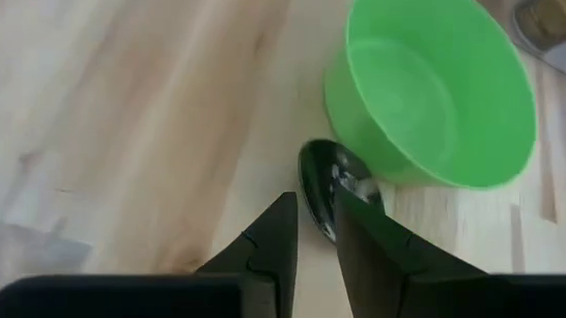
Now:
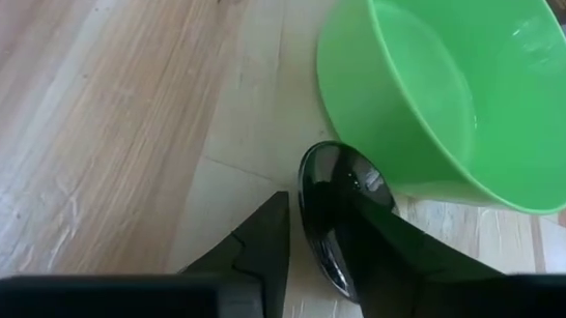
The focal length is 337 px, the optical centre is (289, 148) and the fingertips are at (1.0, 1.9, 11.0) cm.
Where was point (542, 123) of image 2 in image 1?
[505, 130]
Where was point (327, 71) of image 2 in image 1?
[331, 92]
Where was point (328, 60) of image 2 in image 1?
[330, 84]
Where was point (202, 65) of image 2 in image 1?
[245, 93]
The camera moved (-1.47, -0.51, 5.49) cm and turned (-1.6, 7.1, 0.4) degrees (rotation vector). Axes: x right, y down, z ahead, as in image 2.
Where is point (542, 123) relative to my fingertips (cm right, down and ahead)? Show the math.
In image 1: (505, 130)
Lens distortion: small
With the camera's turn undone = (505, 130) rotated by (1.6, -7.1, -0.4) degrees = (450, 121)
Disparity in x = 450 - 542 = -92 px
Pixels from centre = 450 - 289 = 161 px
Depth = (focal length * move right - pixels from centre * move ahead) / disparity = (337 * (-1.47) - 161 * 5.49) / (-92) = (-495.39 - 883.89) / (-92) = -1379.28 / (-92) = 15.0 cm
Right of the camera = (x - centre x) * depth / focal length = (542 - 289) * 15.0 / 337 = 11.3 cm
Down from the camera = (y - centre y) * depth / focal length = (123 - 148) * 15.0 / 337 = -1.1 cm
From the fingertips = (right, down, depth) - fingertips = (11.3, -1.1, 15.0) - (1.0, 1.9, 11.0) = (10.3, -3.0, 4.0) cm
Between the fingers? no
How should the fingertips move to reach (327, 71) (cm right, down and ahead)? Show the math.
In image 1: (331, 92)
Lens distortion: small
With the camera's turn undone = (331, 92) rotated by (1.6, -7.1, -0.4) degrees = (289, 83)
Disparity in x = 289 - 327 = -38 px
Pixels from centre = 289 - 289 = 0 px
Depth = (focal length * move right - pixels from centre * move ahead) / disparity = (337 * (-1.47) - 0 * 5.49) / (-38) = (-495.39 - 0) / (-38) = -495.39 / (-38) = 13.0 cm
Right of the camera = (x - centre x) * depth / focal length = (327 - 289) * 13.0 / 337 = 1.5 cm
Down from the camera = (y - centre y) * depth / focal length = (71 - 148) * 13.0 / 337 = -3.0 cm
From the fingertips = (right, down, depth) - fingertips = (1.5, -3.0, 13.0) - (1.0, 1.9, 11.0) = (0.5, -4.9, 2.0) cm
Between the fingers? no
